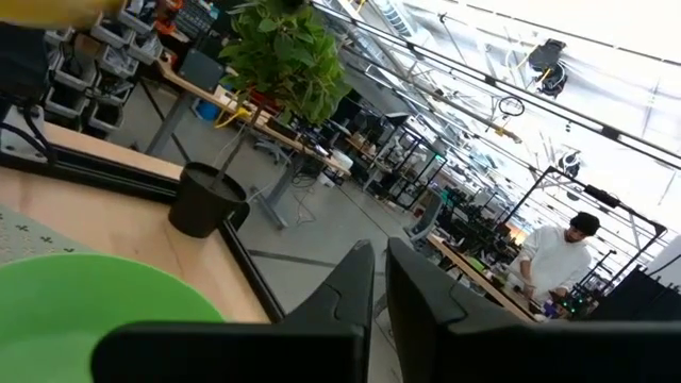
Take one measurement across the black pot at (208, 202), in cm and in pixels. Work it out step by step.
Physical size ≈ 9.9 cm
Opposite edges: (177, 193), (235, 211)
Size in pixels = √((235 − 177)² + (211 − 193)²) = 61 px
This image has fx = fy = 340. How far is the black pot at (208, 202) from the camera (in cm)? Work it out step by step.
Distance = focal length × physical size ÷ size in pixels = 340 × 9.9 ÷ 61 = 55.2 cm
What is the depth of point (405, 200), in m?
5.043
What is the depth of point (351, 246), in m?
3.871
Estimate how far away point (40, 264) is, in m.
0.153
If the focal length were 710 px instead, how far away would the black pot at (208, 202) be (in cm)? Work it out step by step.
Distance = focal length × physical size ÷ size in pixels = 710 × 9.9 ÷ 61 = 115.2 cm
